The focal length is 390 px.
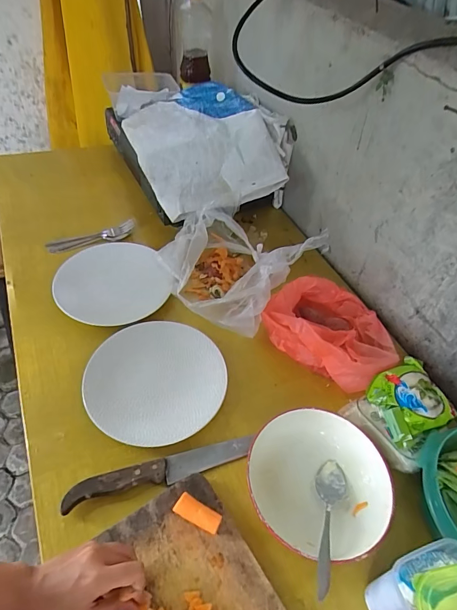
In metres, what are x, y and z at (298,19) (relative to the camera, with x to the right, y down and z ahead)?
(0.126, -0.515, 0.698)

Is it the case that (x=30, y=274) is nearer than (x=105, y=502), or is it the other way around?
(x=105, y=502)

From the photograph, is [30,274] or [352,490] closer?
[352,490]

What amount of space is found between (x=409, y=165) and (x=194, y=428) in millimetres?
491

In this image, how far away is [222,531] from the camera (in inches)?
17.62

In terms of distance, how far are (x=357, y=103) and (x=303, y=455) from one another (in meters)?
0.547

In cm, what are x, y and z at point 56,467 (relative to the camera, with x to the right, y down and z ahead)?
(-21.9, 20.8, 49.4)

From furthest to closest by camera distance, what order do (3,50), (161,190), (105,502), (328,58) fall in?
(3,50) > (161,190) > (328,58) > (105,502)

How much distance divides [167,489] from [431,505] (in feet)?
1.072

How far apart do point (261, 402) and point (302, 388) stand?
0.066 metres

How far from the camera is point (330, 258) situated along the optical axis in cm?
79.6

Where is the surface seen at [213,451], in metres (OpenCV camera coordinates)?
(-0.020, 0.197, 0.520)

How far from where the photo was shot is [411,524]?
0.508m

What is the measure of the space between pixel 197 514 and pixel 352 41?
2.315 ft

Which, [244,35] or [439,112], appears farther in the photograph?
[244,35]

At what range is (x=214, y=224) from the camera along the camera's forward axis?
745mm

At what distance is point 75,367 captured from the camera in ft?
1.919

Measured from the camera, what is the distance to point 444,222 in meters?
0.549

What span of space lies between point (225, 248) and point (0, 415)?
1.047m

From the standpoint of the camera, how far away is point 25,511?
1132 millimetres

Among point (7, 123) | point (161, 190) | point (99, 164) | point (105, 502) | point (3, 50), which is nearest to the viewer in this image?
point (105, 502)

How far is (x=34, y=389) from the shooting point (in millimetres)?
565

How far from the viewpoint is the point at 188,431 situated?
0.513 meters
